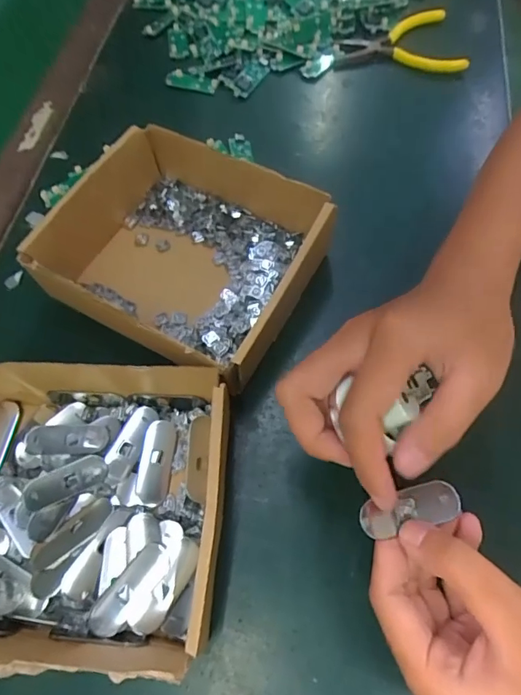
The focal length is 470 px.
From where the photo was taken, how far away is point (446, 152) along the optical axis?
0.41m

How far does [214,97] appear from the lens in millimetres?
441

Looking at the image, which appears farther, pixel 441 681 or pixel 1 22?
pixel 1 22

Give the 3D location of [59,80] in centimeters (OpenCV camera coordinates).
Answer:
(-19.5, -26.0, 46.0)

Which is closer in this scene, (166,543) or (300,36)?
(166,543)

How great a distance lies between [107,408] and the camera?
0.30 meters

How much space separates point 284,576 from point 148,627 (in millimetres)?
75

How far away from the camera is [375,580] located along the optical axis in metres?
0.21

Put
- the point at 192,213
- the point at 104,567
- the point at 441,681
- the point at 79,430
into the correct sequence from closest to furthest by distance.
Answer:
the point at 441,681 → the point at 104,567 → the point at 79,430 → the point at 192,213

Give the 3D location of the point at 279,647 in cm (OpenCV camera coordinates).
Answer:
(1.0, 15.6, 24.5)

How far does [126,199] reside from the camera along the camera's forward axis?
1.223 feet

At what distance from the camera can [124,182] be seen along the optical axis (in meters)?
0.36

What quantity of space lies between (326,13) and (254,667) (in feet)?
1.75

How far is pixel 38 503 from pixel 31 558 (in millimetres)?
29

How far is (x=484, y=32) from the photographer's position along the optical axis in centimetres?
48.1

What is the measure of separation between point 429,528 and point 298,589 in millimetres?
90

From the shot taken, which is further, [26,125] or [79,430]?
[26,125]

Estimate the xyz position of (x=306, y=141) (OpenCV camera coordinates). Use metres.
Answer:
(0.041, -0.181, 0.417)

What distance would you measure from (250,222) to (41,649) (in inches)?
11.35

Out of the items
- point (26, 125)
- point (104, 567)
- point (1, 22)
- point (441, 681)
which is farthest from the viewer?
point (1, 22)

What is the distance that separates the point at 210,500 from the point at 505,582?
0.429ft

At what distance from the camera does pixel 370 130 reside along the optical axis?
0.42 metres

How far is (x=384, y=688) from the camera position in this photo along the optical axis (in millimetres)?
236
